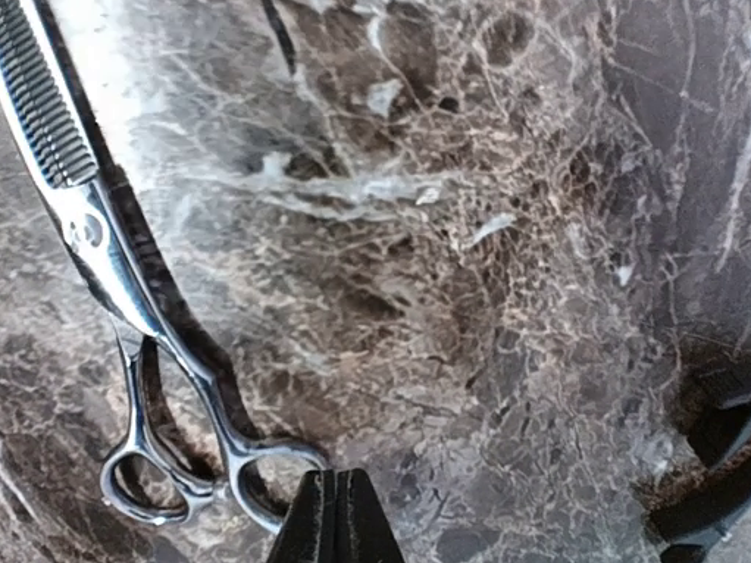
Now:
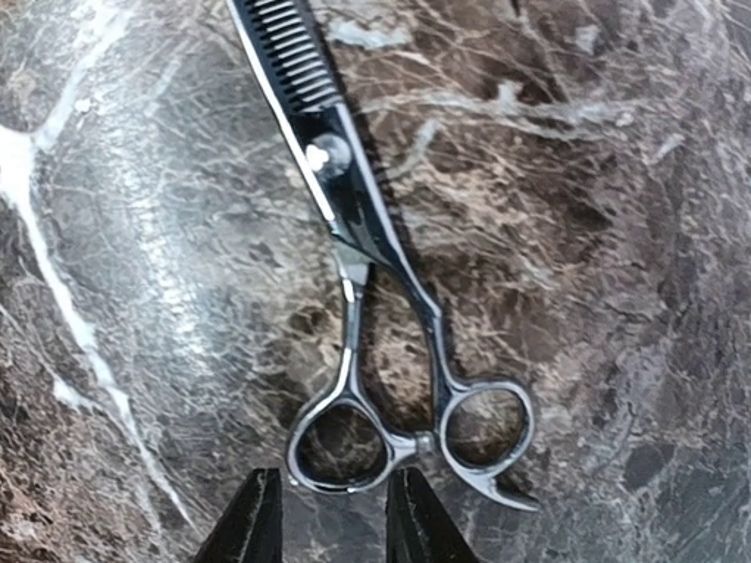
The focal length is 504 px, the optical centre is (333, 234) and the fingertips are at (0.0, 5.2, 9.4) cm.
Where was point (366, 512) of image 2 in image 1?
[173, 538]
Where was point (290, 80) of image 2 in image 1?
[50, 154]
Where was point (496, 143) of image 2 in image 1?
[257, 221]
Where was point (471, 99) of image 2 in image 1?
[230, 173]
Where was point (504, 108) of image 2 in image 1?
[268, 183]
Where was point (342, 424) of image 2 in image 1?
[137, 464]
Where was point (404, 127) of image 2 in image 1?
[162, 201]
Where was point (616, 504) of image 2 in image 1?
out of view
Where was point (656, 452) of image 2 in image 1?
[475, 534]
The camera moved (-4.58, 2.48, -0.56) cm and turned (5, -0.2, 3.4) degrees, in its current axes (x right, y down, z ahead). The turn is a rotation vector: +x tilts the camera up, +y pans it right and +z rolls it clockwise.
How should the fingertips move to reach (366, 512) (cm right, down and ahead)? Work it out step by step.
In image 1: (173, 538)
Lens distortion: too large to triangulate
Depth by eye ≈ 11.2 cm
Right of the camera ≈ 0.8 cm
Down from the camera ≈ 6.9 cm
Offset = (right, down, depth) - fingertips = (0.8, 6.9, 11.2) - (0.0, 5.2, 9.4) = (0.8, 1.7, 1.8) cm
Between the fingers? no
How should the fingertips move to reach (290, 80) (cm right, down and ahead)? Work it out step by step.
In image 1: (50, 154)
Lens distortion: too large to triangulate
Depth by eye ≈ 9.5 cm
Right of the camera = (x - centre x) × depth / focal length = (290 - 333) × 9.5 / 504 = -0.8 cm
Down from the camera = (y - centre y) × depth / focal length = (80 - 234) × 9.5 / 504 = -2.9 cm
Offset = (right, down, depth) - fingertips = (-0.8, -2.9, 9.5) - (0.0, 5.2, 9.4) = (-0.8, -8.1, 0.1) cm
Between the fingers? no
